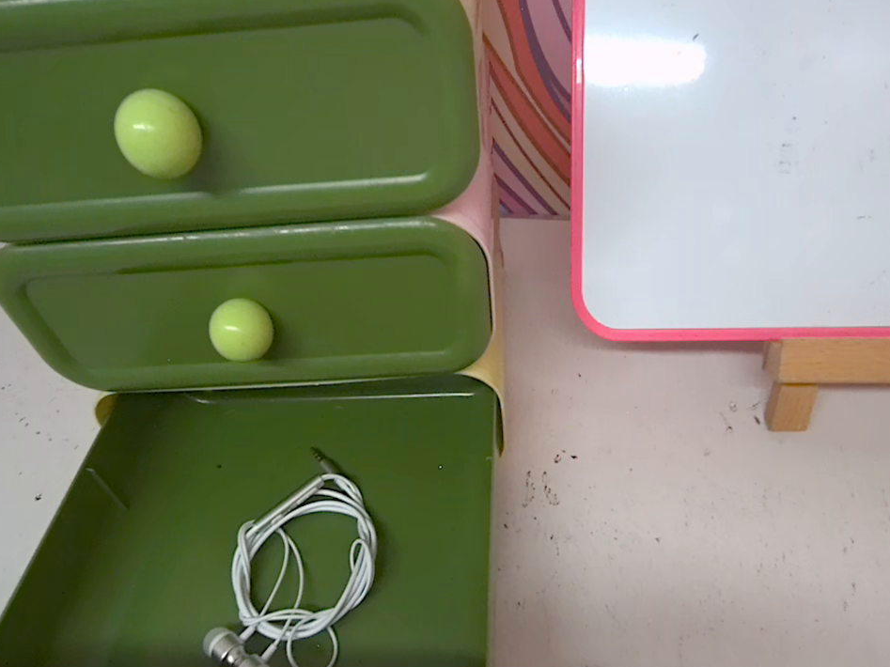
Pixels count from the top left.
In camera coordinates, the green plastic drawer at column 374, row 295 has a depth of 26.3 centimeters.
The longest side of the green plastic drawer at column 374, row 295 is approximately 20.4 centimeters.
